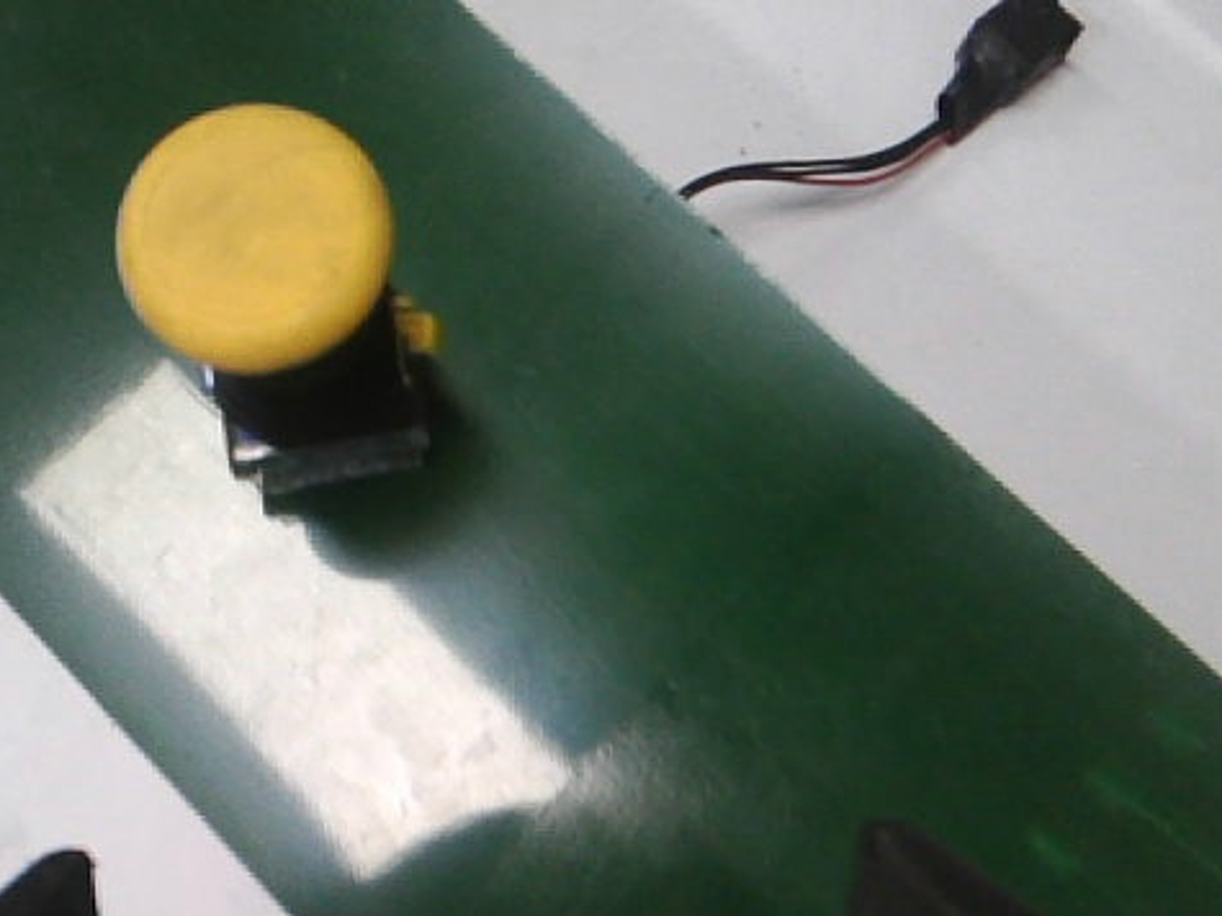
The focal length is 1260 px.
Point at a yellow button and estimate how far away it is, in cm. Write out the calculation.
Pixel: (253, 217)
Edges: (119, 239), (392, 239)
Apparent span = 392 - 119 = 273 px
Actual span: about 3.4 cm
Distance from the camera = focal length * actual span / apparent span = 1260 * 3.4 / 273 = 15.7 cm
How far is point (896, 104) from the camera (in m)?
0.324
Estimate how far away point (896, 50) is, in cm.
32.8
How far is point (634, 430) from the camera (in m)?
0.240
